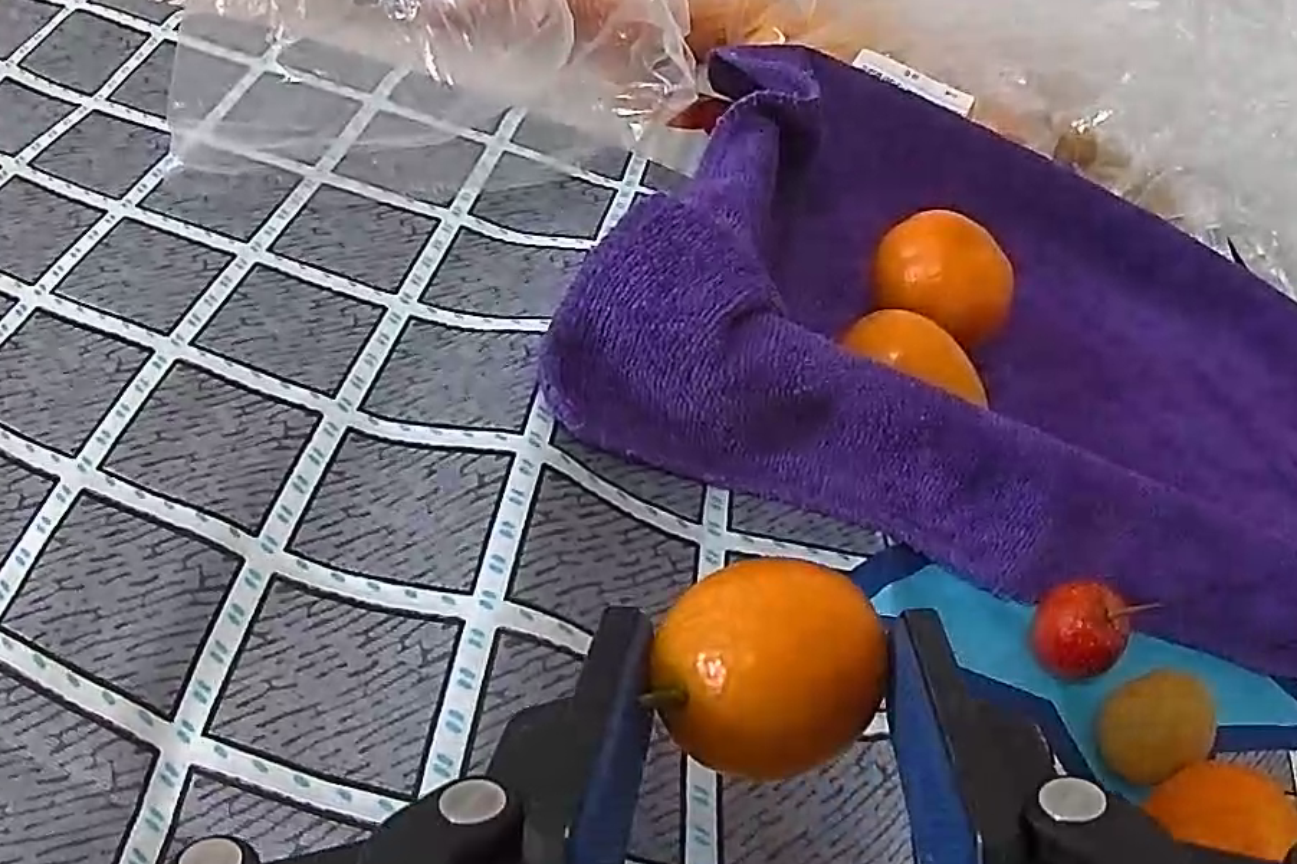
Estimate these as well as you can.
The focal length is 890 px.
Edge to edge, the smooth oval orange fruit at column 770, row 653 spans 0.030 m.
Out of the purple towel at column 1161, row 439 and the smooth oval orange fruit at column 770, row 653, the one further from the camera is the purple towel.
